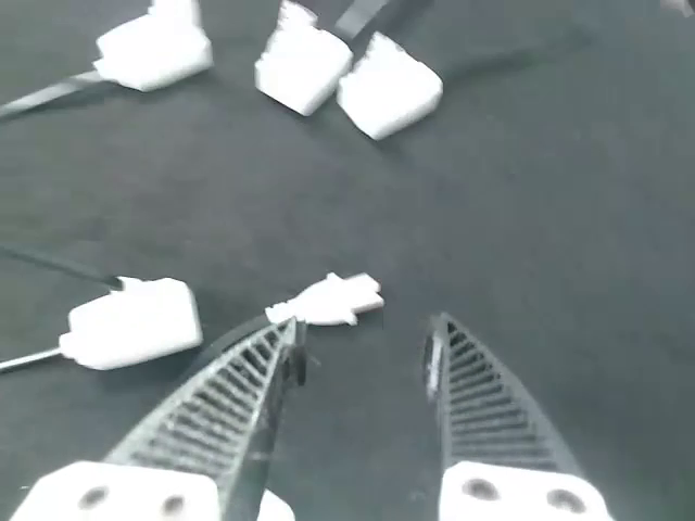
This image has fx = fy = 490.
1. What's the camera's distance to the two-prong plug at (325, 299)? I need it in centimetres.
24.1 centimetres
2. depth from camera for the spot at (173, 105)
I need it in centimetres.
27.7 centimetres
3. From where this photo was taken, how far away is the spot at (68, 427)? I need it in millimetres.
218 millimetres
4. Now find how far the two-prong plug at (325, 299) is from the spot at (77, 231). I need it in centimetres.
12.9 centimetres
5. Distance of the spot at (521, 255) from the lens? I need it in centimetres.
25.9 centimetres
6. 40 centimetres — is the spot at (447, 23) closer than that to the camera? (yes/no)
yes
